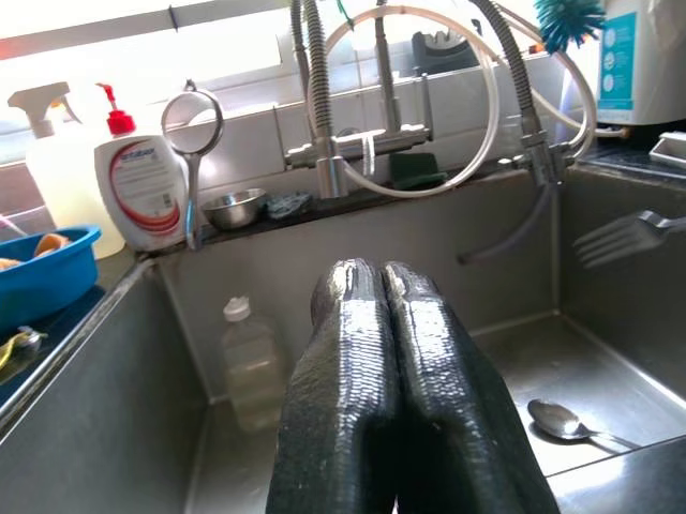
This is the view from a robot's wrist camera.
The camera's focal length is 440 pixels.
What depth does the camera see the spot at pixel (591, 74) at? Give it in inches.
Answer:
22.2in
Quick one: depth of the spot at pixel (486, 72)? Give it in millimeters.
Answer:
534mm
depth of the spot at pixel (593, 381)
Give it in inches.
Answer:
19.6in
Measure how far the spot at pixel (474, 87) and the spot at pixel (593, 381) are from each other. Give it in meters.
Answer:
0.397m
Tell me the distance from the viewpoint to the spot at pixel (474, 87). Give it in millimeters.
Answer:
562mm
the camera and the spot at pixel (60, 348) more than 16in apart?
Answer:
No
